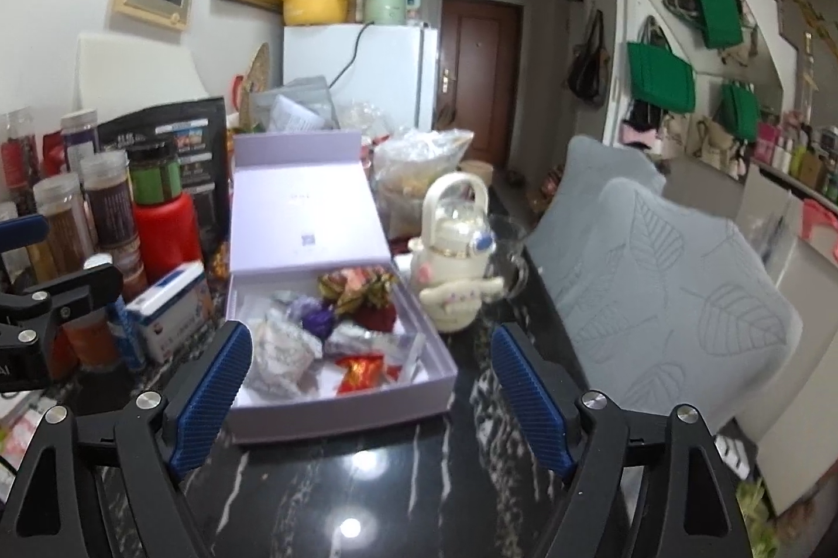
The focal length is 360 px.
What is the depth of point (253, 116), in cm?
77.8
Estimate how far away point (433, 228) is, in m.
0.40
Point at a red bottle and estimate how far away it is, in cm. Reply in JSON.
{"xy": [169, 236], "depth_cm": 41.6}
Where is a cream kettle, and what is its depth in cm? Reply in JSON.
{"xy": [452, 252], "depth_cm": 39.8}
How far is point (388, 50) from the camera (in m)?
1.05
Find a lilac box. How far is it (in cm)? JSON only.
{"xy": [306, 218], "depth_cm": 52.8}
